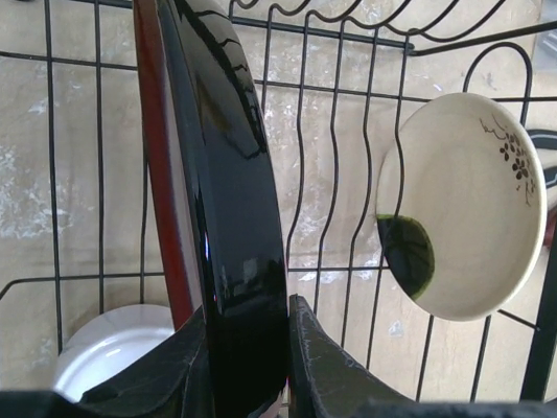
Check the photo: how much farther is the spot at x=401, y=142 than the spot at x=0, y=59? [inches] Reply in plain English. -> 3.2 inches farther.
Check: the round cream saucer at pixel x=460, y=205 nearer than 6 inches to camera? Yes or no? -> no
how far away is the round cream saucer at pixel x=460, y=205 from the red-rimmed plate at pixel x=225, y=184
[inches] Reply in plain English. -> Just about 9.6 inches.
Which is farther away in this picture, the spot at x=247, y=77 or the spot at x=533, y=56? Reply in plain English. -> The spot at x=533, y=56 is the farther one.
Where along the depth axis is the red-rimmed plate at pixel x=225, y=184, counting from the camera? [inches] Reply in plain English. -> Its depth is about 4.2 inches.
I want to know how far the spot at x=403, y=285 is from the camera. [inches] Reply in plain English. -> It's roughly 13.5 inches from the lens.
